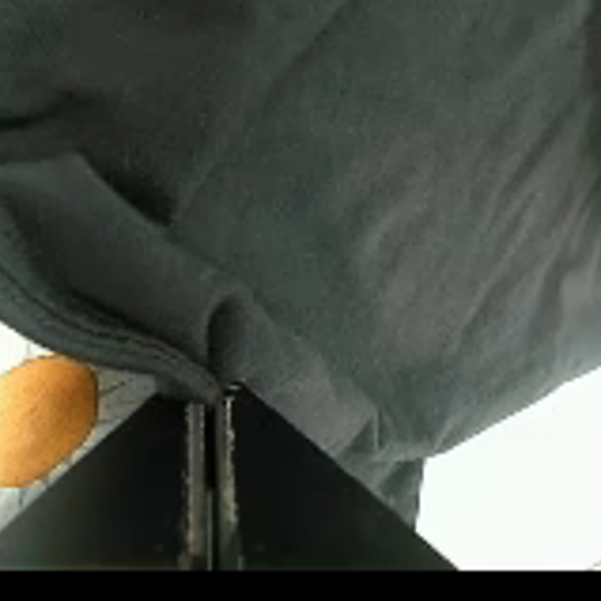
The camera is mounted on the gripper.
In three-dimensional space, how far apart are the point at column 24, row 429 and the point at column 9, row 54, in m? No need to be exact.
Around 0.10m, point to point.
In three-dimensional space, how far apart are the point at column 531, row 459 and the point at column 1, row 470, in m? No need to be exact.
Around 0.30m, point to point.
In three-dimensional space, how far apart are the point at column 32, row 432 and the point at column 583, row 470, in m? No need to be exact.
Around 0.36m, point to point.
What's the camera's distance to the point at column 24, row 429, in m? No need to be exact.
It's 0.22m away.
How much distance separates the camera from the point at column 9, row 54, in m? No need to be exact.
0.17m or so.
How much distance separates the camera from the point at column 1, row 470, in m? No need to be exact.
Approximately 0.22m.
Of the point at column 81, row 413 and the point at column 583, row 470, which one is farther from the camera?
The point at column 583, row 470 is deeper.
